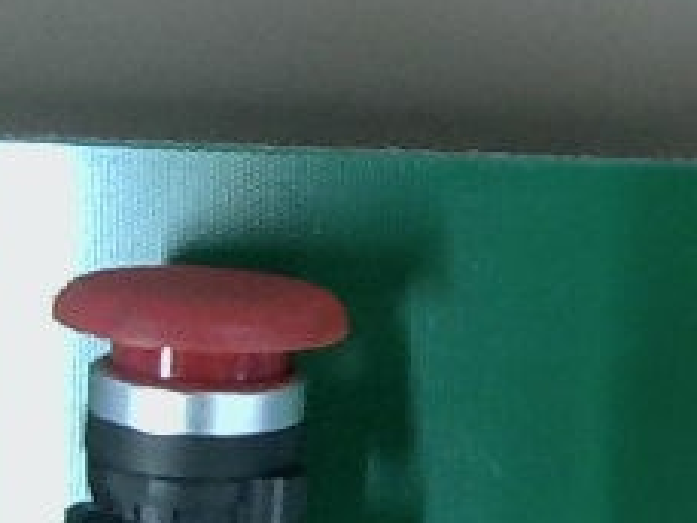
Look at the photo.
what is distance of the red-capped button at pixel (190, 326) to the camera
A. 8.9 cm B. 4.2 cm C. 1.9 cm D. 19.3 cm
D. 19.3 cm
